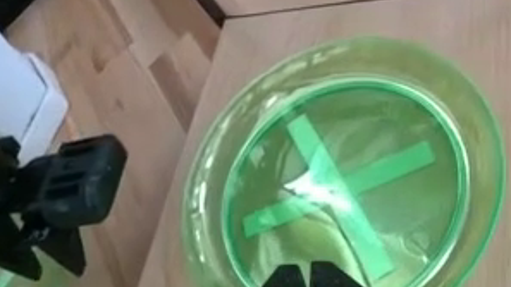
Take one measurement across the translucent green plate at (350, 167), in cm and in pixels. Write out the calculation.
Actual size ≈ 15.3 cm
Edges: (190, 176), (503, 179)
Size in the image = √((503 − 190)² + (179 − 176)²) = 313 px
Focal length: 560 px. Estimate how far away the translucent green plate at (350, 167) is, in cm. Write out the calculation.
Distance from the camera = focal length × actual size ÷ size in the image = 560 × 15.3 ÷ 313 = 27.4 cm
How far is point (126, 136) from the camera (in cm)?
43.9
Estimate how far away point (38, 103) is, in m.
0.473
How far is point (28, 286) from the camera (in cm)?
42.6
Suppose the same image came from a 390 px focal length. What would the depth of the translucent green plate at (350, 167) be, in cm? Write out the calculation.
Distance from the camera = focal length × actual size ÷ size in the image = 390 × 15.3 ÷ 313 = 19.1 cm
